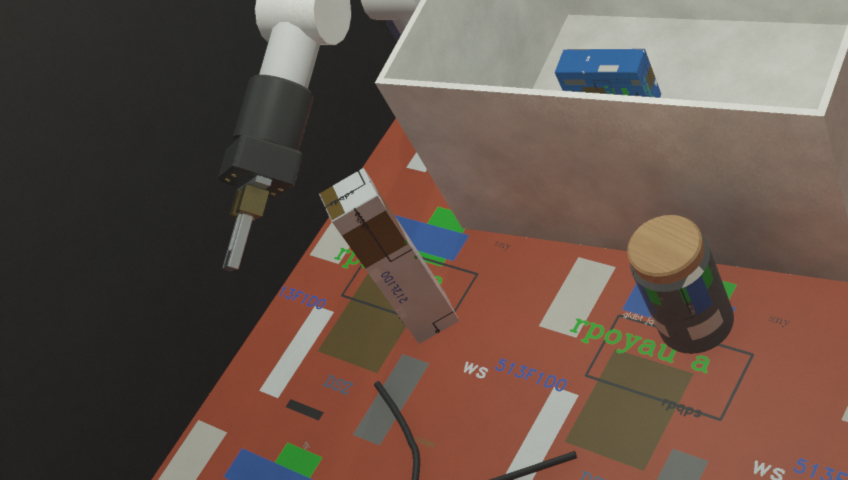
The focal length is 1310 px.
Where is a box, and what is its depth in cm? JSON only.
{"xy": [388, 255], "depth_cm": 116.7}
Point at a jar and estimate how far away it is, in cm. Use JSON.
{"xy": [680, 284], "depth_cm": 105.9}
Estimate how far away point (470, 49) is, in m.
1.289
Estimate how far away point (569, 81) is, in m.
1.313
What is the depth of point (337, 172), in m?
1.835
